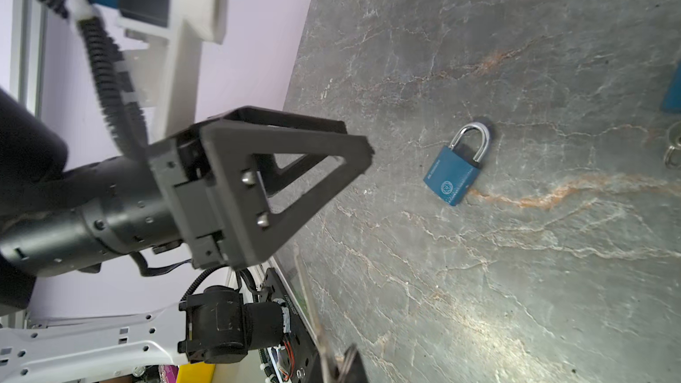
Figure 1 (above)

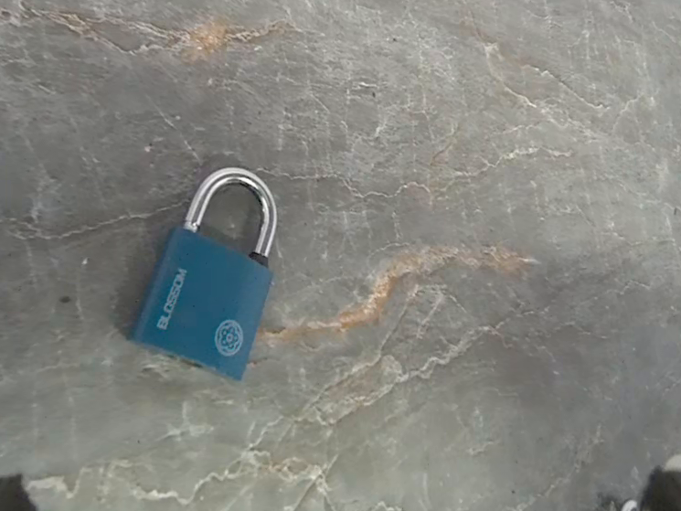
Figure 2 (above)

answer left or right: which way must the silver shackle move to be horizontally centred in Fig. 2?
right

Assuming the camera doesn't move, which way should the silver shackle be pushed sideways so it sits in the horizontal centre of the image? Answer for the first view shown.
left

